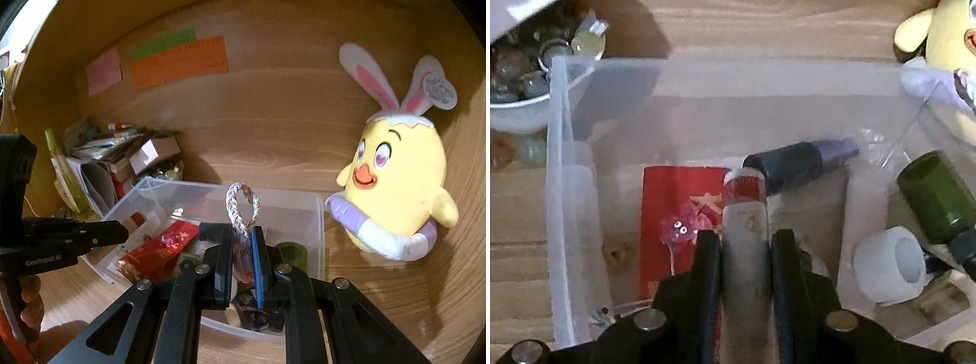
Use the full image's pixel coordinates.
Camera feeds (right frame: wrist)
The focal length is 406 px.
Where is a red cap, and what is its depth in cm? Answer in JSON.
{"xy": [746, 187], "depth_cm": 13.8}
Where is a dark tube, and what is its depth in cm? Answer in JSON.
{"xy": [802, 161], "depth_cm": 23.9}
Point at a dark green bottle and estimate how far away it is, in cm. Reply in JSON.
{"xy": [936, 203], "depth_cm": 23.6}
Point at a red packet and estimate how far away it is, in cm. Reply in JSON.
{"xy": [676, 197], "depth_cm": 22.1}
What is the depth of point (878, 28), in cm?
37.3
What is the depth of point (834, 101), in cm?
25.2
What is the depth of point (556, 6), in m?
0.225
